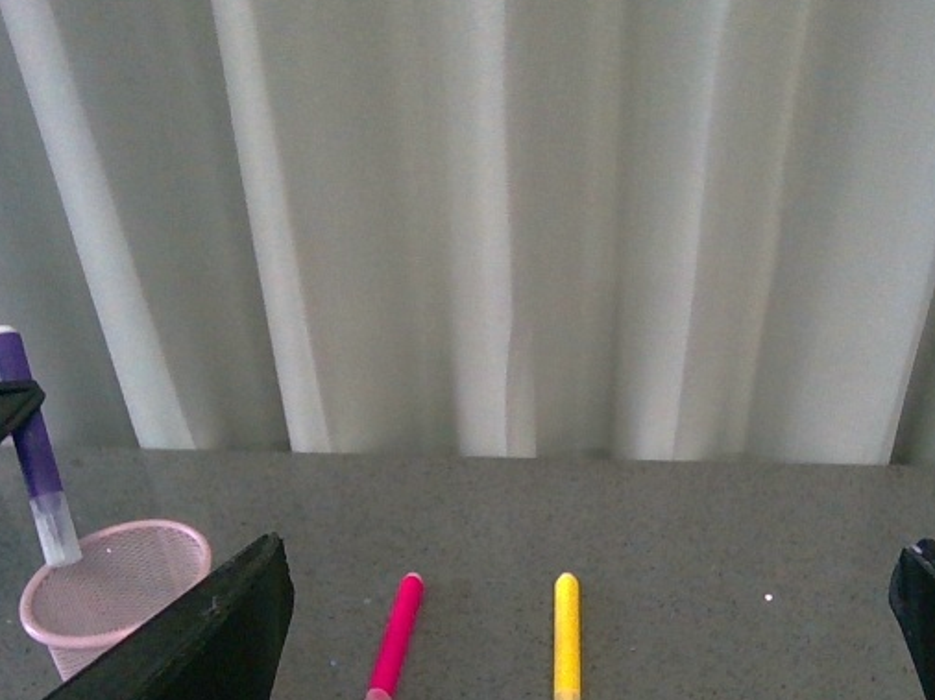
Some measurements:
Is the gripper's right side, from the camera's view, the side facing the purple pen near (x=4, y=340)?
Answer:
No
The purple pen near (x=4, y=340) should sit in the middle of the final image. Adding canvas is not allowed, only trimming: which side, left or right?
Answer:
Right
